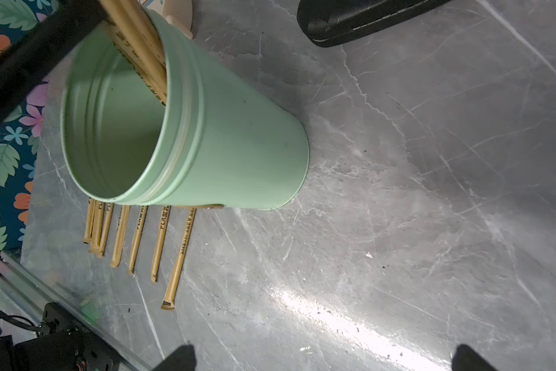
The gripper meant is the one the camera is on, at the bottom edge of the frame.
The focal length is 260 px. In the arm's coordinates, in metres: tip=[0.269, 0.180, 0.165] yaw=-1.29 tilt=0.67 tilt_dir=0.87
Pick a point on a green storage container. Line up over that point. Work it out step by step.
Green storage container: pixel (238, 146)
Where the gripper would land: (385, 284)
Error right in the picture ≈ -0.076 m
Error up in the picture ≈ 0.097 m
Picture right, in the arm's axes = (cos(yaw), sin(yaw)) = (cos(-1.29), sin(-1.29)) = (0.277, -0.961)
Picture up, in the arm's axes = (-sin(yaw), cos(yaw)) = (0.961, 0.277)
Move = error right × picture right + error up × picture up = -0.076 × (0.277, -0.961) + 0.097 × (0.961, 0.277) = (0.072, 0.100) m
Target = tip + move = (0.269, 0.180) + (0.072, 0.100) = (0.341, 0.280) m
Distance to move = √(0.072² + 0.100²) = 0.123 m
Lined up already (within 0.02 m)? 0.123 ≥ 0.02, so no
